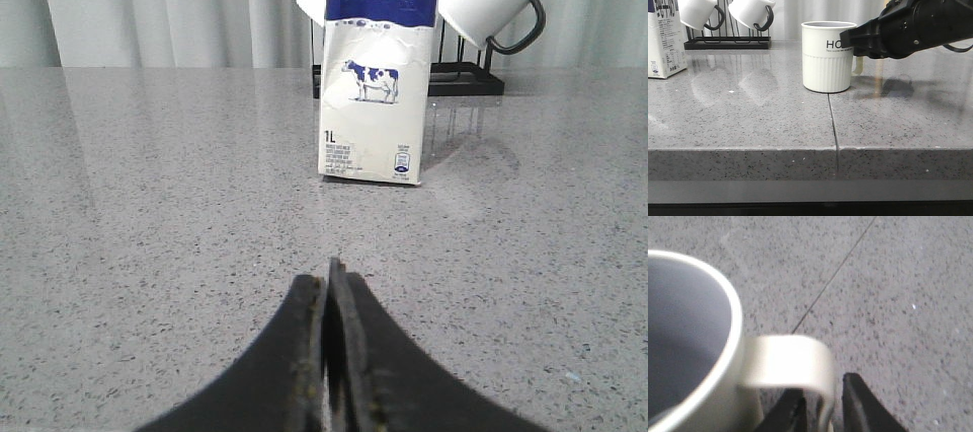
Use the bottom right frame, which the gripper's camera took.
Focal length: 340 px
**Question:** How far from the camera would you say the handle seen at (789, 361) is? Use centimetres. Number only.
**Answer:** 9.7

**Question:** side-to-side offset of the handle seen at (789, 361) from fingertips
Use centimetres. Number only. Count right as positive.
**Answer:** -1.1

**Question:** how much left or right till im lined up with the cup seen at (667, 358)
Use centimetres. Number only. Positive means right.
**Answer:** -6.7

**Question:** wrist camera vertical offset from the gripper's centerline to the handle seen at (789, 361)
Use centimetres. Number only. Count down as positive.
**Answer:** -2.3

